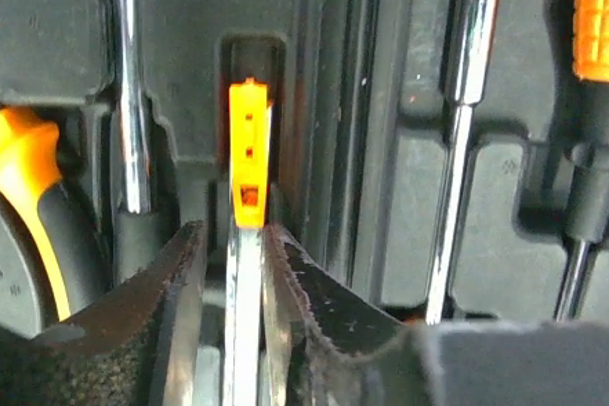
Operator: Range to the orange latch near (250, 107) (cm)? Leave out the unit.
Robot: 13.2
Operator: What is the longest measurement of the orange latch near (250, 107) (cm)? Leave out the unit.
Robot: 3.8
